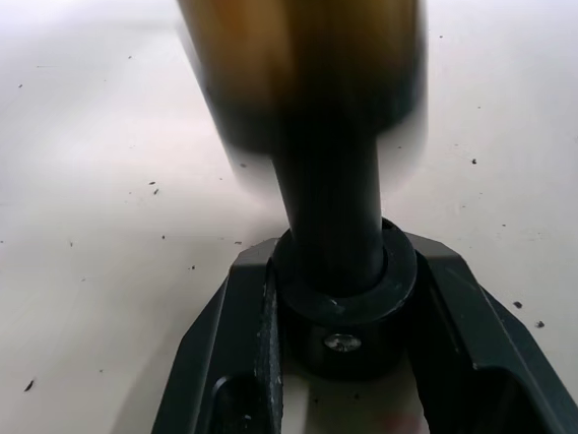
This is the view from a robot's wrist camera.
depth of the point at (333,389)
Measure in metres.

0.086

depth of the point at (532,210)
Measure in metres.

0.114

depth of the point at (393,253)
Measure in metres.

0.077

depth of the point at (297,290)
Measure in metres.

0.075

